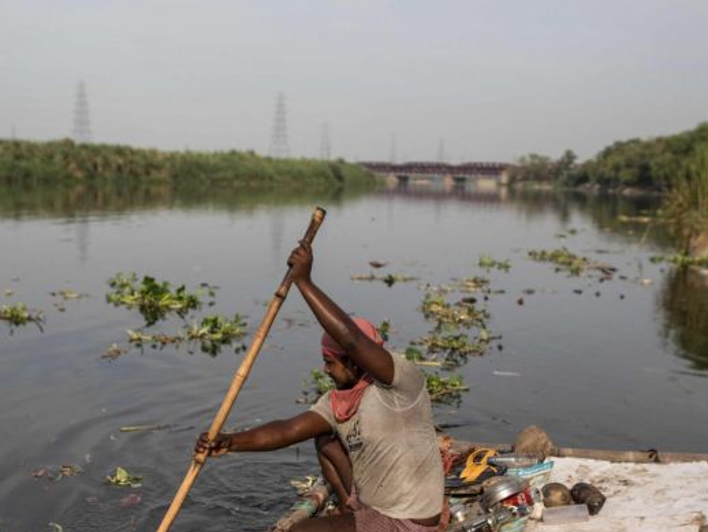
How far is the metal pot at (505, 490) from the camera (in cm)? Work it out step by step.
Edge pixels: (481, 494), (529, 487)
Real size ≈ 35.8 cm
Size in the image = √((529 - 481)² + (494 - 487)²) = 49 px
Focal length ≈ 820 px
Distance from the camera = focal length · real size / size in the image = 820 · 35.8 / 49 = 599.1 cm
